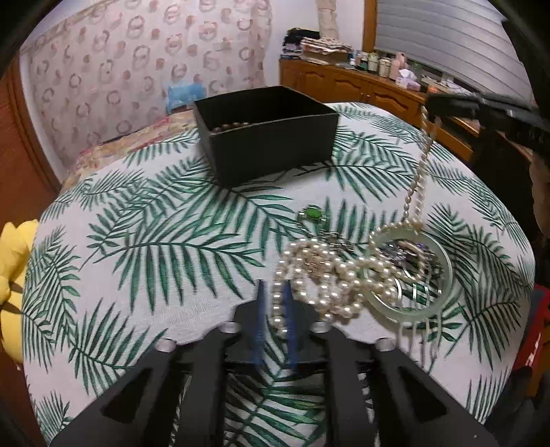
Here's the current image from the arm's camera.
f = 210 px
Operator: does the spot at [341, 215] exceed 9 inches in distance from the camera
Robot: No.
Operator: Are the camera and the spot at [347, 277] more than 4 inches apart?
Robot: Yes.
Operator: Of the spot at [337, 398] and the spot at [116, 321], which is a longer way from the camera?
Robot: spot at [116, 321]
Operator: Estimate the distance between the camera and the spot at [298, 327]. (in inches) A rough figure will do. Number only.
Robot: 3
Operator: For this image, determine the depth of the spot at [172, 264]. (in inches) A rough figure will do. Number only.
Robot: 6
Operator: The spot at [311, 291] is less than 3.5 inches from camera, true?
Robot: No.
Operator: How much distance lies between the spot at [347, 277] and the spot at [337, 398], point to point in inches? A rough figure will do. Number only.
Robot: 4
